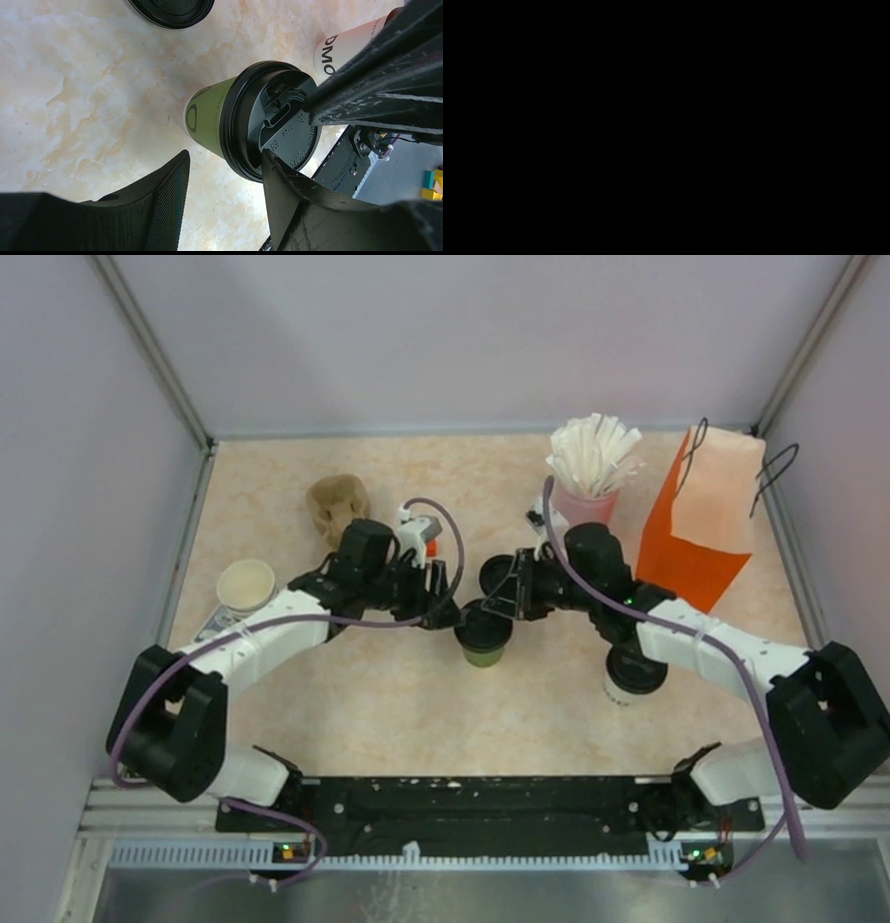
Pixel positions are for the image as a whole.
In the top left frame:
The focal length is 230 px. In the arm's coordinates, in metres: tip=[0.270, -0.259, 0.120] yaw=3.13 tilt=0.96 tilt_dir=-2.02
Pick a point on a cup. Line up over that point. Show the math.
Cup: at (206, 118)
Where the gripper would land: (225, 154)
Offset right in the image: about 0.000 m
Offset up in the image: about 0.025 m
Image right, in the arm's axes = (cos(yaw), sin(yaw)) = (cos(3.13), sin(3.13)) = (-1.000, 0.012)
Image up, in the arm's axes = (-sin(yaw), cos(yaw)) = (-0.012, -1.000)
Move = offset right * image right + offset up * image up = 0.000 * (-1.000, 0.012) + 0.025 * (-0.012, -1.000) = (0.000, -0.025) m
New position = tip + move = (0.270, -0.259) + (0.000, -0.025) = (0.270, -0.284) m
Distance to move = sqrt(0.000^2 + (-0.025)^2) = 0.025 m
Lined up before moving (within 0.02 m)? 0.025 >= 0.02, so no
